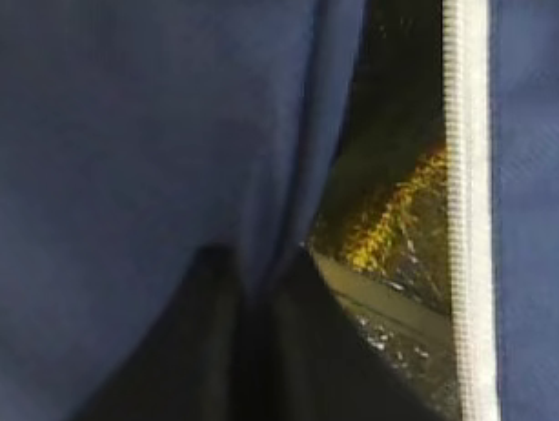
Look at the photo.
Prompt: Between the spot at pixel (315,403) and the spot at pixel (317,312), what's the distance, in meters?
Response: 0.019 m.

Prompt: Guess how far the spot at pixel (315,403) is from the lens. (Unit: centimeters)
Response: 8.2 cm.

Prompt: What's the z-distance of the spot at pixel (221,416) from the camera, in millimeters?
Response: 80 mm.

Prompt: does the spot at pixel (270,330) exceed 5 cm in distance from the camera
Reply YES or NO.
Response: YES.

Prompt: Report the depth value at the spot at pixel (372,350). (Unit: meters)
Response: 0.093 m.

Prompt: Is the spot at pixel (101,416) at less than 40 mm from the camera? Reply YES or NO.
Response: NO.

